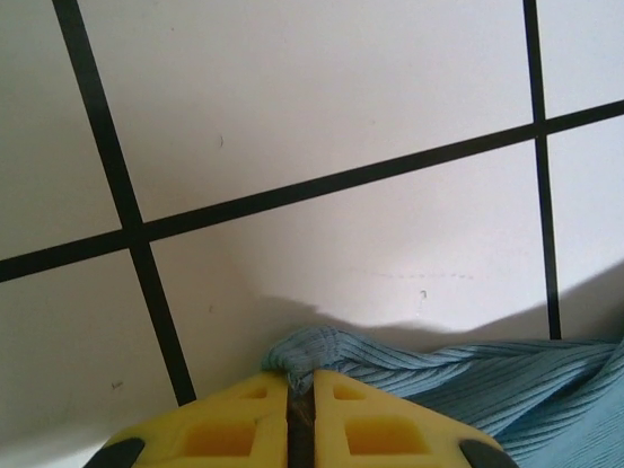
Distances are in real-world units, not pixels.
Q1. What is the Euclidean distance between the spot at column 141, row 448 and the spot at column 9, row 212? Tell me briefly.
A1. Straight line: 4.8 centimetres.

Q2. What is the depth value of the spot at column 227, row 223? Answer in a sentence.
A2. The spot at column 227, row 223 sits about 9.1 centimetres away.

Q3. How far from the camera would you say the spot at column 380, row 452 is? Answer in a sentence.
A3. It's 7.3 centimetres away.

